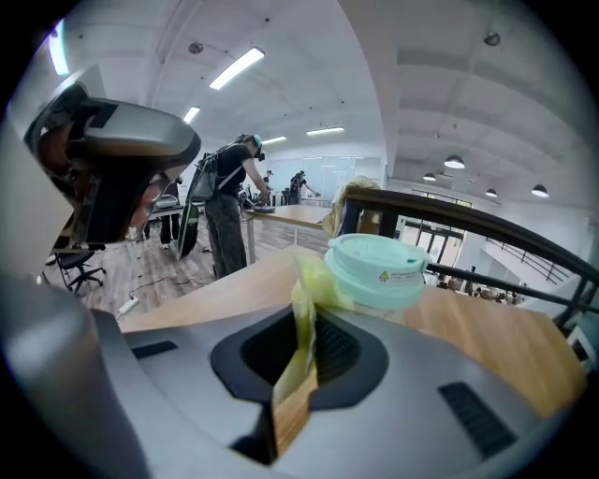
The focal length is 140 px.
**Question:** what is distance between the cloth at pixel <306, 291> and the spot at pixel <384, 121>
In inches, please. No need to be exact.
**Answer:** 102 inches

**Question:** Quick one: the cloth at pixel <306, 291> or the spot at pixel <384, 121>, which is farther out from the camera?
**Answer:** the spot at pixel <384, 121>

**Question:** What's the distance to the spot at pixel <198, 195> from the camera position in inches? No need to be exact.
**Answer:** 34 inches

